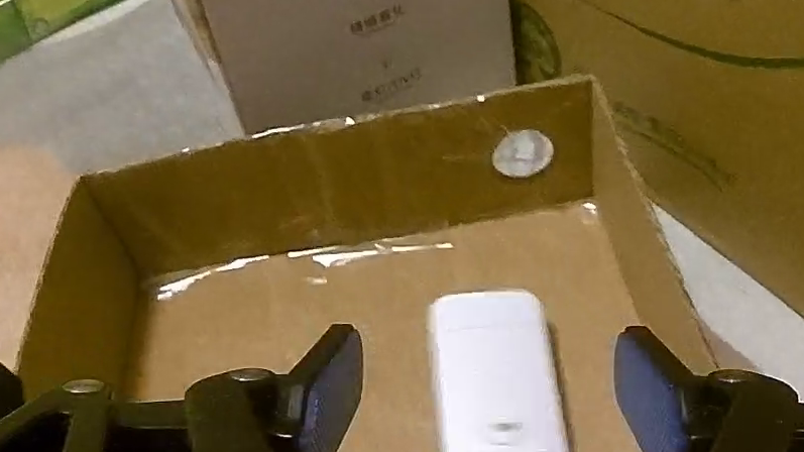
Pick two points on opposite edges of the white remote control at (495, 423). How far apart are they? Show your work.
Physical span ≈ 4.0 cm
Endpoints: (439, 430), (562, 415)
Span in pixels = √((562 − 439)² + (430 − 415)²) = 124 px
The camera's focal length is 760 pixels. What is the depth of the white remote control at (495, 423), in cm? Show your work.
Depth = focal length × physical span ÷ span in pixels = 760 × 4.0 ÷ 124 = 24.5 cm
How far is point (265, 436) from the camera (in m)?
0.081
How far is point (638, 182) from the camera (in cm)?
24.2
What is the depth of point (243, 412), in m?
0.084
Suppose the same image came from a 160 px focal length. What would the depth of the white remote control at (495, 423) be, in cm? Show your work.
Depth = focal length × physical span ÷ span in pixels = 160 × 4.0 ÷ 124 = 5.2 cm
